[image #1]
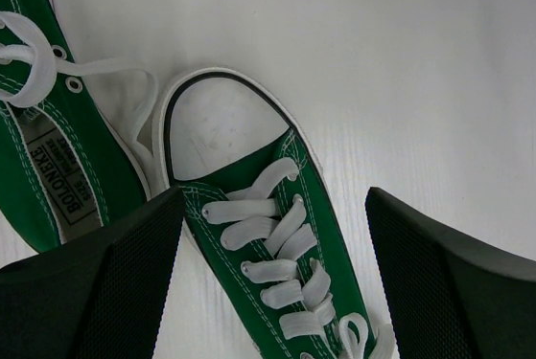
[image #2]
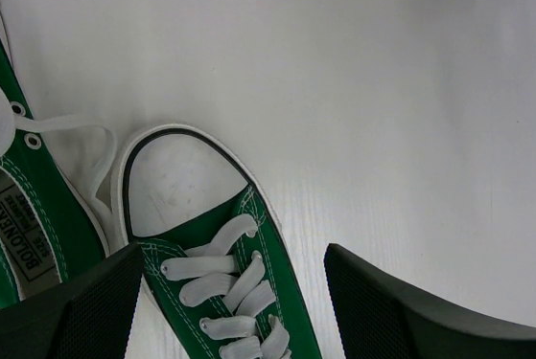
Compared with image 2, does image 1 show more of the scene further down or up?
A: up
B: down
B
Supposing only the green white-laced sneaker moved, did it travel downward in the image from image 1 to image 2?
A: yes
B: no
A
